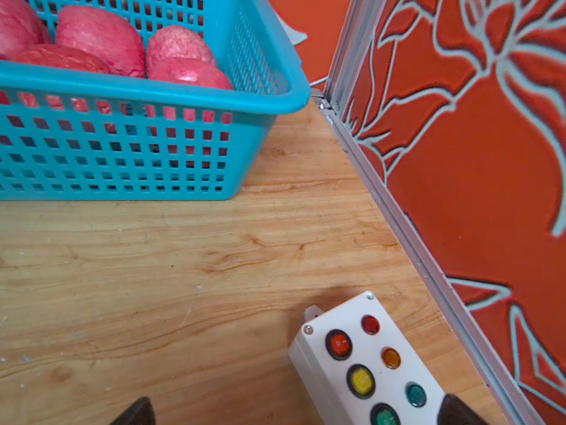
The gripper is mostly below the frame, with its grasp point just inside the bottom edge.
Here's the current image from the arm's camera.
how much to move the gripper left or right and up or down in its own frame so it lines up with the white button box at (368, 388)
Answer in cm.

Right 3.7 centimeters, down 4.6 centimeters.

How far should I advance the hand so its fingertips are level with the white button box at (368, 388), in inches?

1.8 inches.

